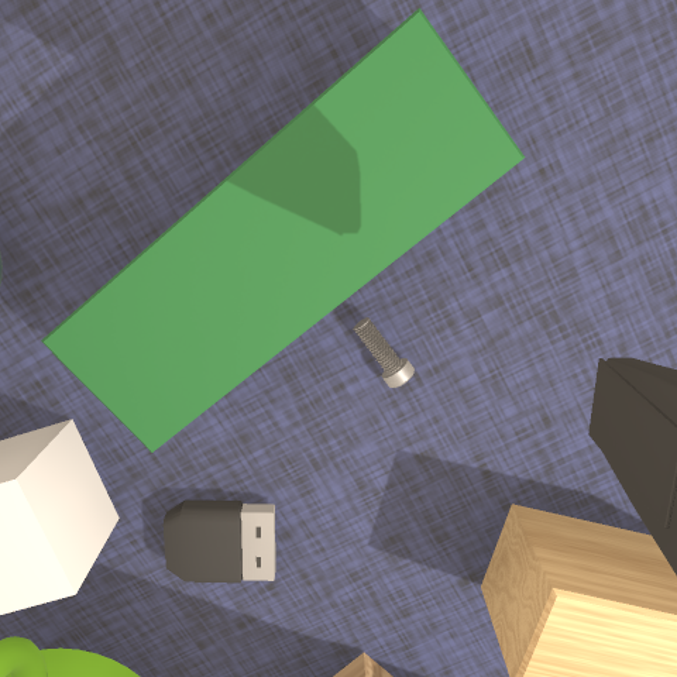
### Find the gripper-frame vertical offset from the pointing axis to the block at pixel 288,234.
Up: 2cm.

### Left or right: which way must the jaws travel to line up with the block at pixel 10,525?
Left.

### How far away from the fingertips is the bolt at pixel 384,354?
About 8cm.

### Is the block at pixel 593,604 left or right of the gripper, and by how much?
Right: 8cm.

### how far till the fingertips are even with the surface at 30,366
About 8cm.

